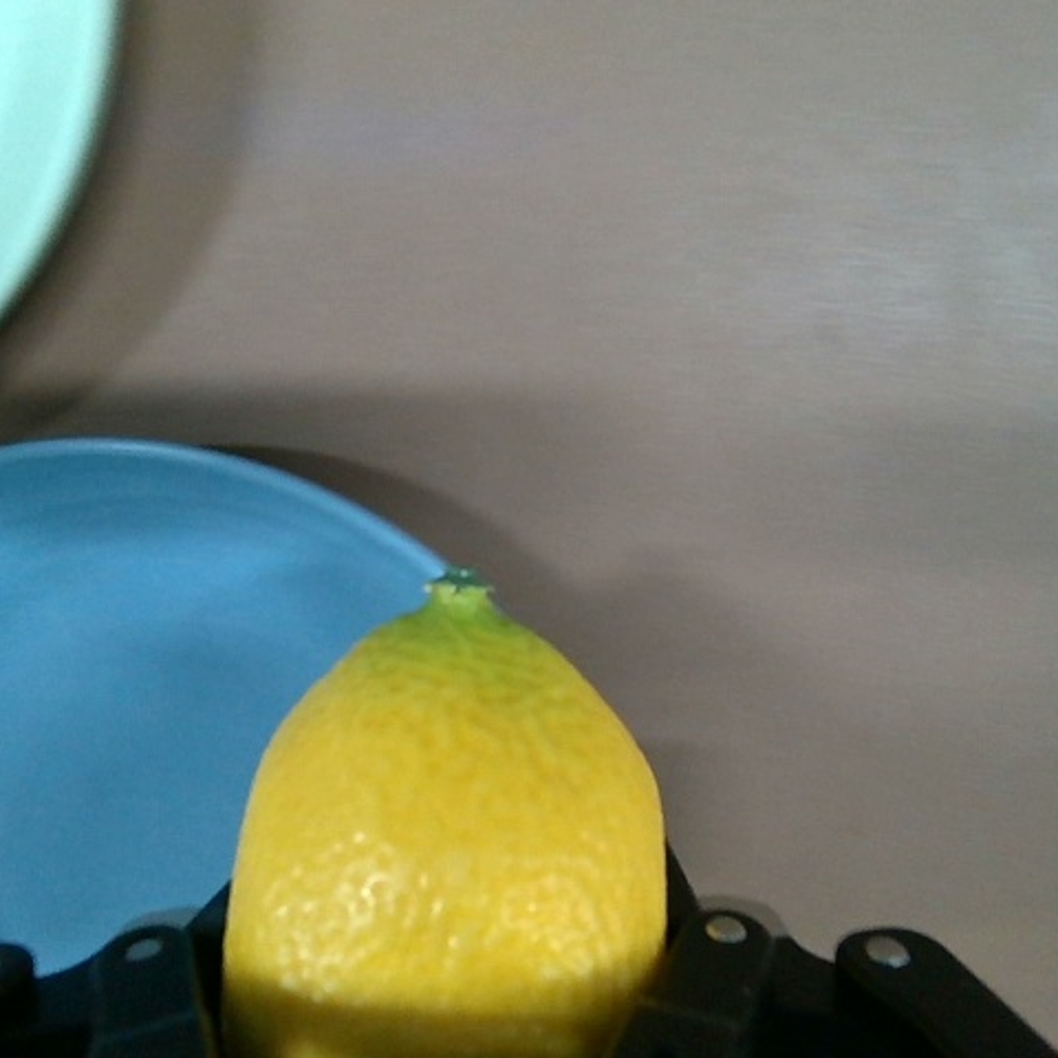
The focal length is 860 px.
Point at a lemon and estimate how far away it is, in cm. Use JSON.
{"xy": [448, 882], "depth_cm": 9.7}
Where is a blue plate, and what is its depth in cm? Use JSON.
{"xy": [71, 633], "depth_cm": 18.2}
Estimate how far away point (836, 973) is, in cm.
10.8
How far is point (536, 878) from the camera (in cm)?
9.9
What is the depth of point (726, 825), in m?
0.189
